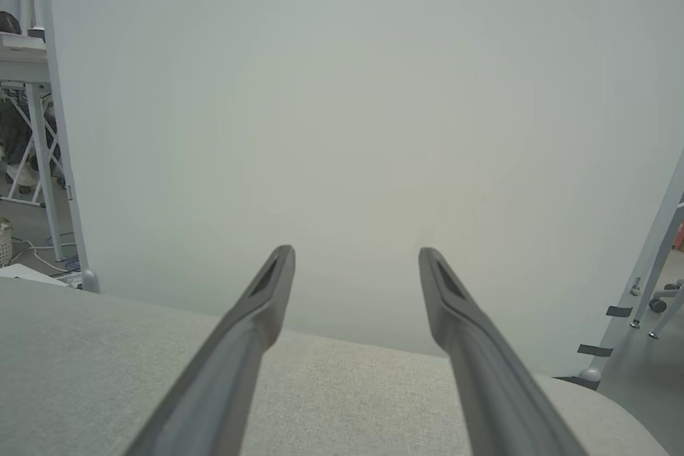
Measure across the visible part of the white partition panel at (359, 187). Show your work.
Actual span ≈ 117.7 cm
Opposite edges: (76, 187), (666, 187)
Apparent span = 666 − 76 = 590 px
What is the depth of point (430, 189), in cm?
56.4
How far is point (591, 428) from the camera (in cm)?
33.7
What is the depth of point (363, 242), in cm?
61.7
